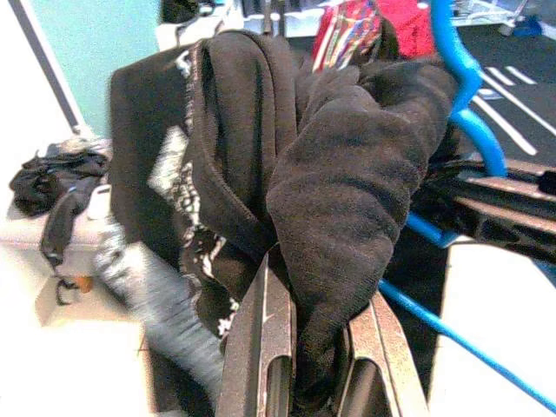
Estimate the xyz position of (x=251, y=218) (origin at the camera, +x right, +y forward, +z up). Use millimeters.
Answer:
(-8, 100, -3)

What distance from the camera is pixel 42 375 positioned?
3.138ft

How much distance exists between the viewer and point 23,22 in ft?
3.423

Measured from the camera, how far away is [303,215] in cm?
7.5

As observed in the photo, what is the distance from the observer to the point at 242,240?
10.3 centimetres

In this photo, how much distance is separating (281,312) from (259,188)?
0.162 feet

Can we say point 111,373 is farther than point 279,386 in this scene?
Yes

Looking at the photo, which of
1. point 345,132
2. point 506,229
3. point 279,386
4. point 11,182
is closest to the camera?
point 279,386

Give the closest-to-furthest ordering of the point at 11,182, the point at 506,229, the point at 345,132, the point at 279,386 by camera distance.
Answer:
the point at 279,386
the point at 345,132
the point at 506,229
the point at 11,182

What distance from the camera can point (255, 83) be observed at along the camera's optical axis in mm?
114

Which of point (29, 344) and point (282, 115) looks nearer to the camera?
point (282, 115)

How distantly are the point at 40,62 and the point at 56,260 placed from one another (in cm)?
65.2

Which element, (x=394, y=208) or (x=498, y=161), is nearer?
(x=394, y=208)

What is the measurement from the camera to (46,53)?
1125mm

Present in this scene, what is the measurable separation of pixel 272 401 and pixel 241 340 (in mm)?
12

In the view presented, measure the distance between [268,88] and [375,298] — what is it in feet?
0.239

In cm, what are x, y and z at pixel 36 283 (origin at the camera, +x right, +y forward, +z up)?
(-73.1, 105.0, -23.1)

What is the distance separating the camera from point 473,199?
0.110m

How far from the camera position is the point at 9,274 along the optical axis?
957 mm

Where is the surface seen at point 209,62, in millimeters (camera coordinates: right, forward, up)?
(-24, 118, 48)

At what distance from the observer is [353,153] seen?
8.0cm

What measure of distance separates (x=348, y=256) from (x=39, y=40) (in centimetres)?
138.7
